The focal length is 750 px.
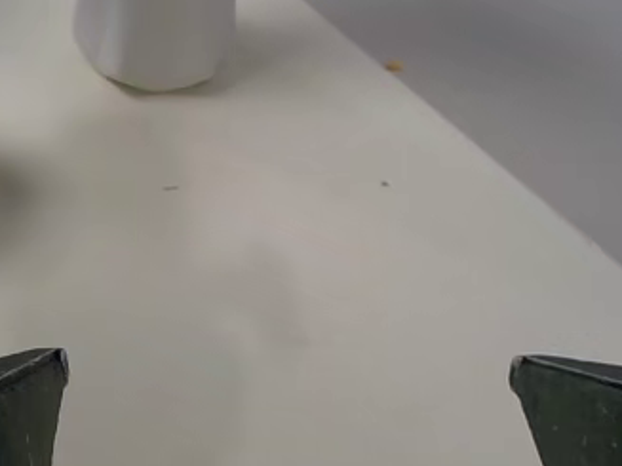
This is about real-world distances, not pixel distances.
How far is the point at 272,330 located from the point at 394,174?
11.8 centimetres

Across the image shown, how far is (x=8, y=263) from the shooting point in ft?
0.936

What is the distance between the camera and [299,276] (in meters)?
0.317

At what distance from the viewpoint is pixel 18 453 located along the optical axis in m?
0.078

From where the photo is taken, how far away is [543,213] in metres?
0.383

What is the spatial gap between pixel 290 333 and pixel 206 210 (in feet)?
0.234

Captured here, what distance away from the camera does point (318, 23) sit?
0.448 m

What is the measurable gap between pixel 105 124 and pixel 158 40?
0.151 ft

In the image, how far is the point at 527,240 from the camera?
1.208ft

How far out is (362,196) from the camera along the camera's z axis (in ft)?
1.181

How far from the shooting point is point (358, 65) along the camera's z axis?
0.429 meters

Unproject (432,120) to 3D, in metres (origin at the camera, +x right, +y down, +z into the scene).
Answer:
(0.063, -0.058, 0.411)

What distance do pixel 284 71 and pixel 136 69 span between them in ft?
0.283

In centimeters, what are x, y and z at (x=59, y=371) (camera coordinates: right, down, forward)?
(-3.4, 1.9, 9.8)

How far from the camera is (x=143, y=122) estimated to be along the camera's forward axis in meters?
0.359

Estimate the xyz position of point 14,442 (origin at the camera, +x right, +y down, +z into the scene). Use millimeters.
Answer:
(-32, 23, 77)
